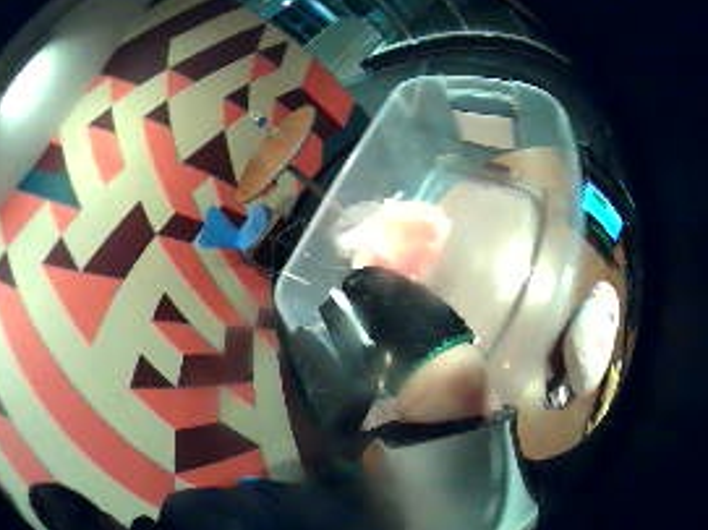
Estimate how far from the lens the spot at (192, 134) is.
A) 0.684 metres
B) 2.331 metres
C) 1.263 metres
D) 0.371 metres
C)

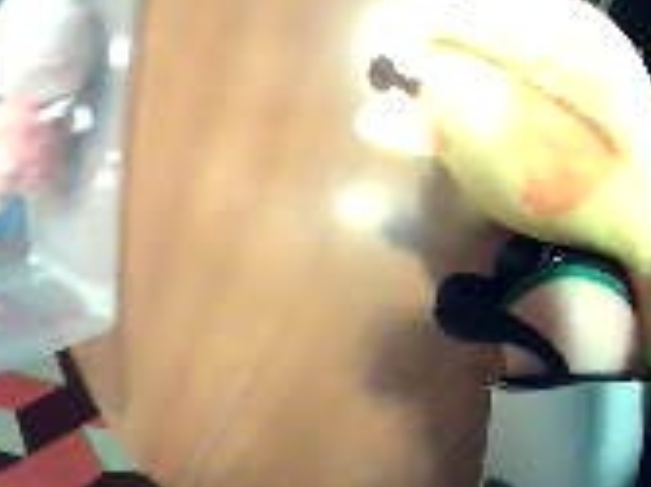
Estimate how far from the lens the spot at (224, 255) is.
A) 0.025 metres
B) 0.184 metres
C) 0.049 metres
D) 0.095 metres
B)

